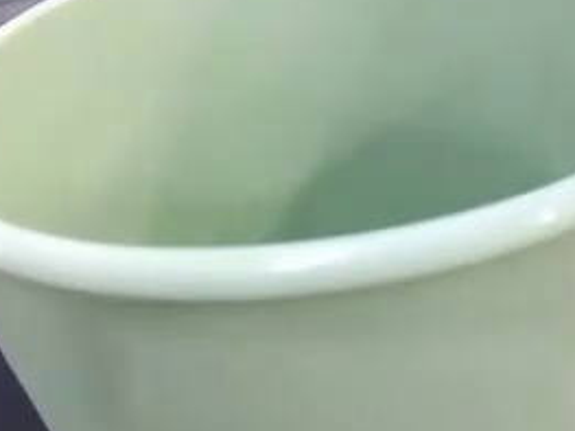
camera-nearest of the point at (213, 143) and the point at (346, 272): point at (346, 272)
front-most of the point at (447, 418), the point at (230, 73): point at (447, 418)
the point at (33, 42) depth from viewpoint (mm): 96
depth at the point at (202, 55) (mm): 116
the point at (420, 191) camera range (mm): 127
